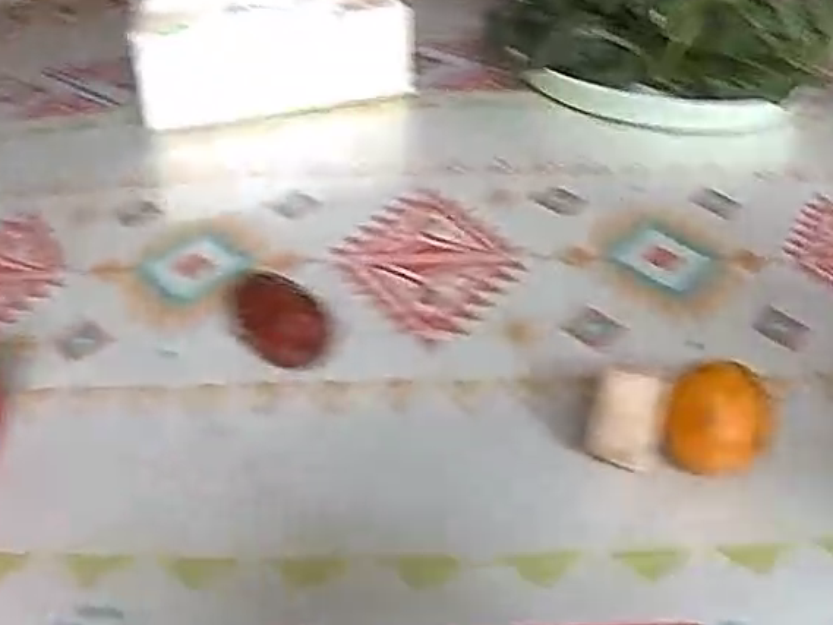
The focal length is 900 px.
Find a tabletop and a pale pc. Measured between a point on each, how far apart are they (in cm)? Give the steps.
Tabletop: pixel (448, 474), depth ≈ 26.0 cm
Pale pc: pixel (624, 419), depth ≈ 24.3 cm
Offset in the image plane ≈ 5.1 cm
Depth offset = 26.0 - 24.3 = 1.7 cm
Total distance = √(offset in the image plane² + depth offset²) = √(5.1² + 1.7²) = 5.4 cm
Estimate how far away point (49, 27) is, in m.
0.58
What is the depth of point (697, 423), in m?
0.24
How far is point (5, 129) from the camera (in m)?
0.45
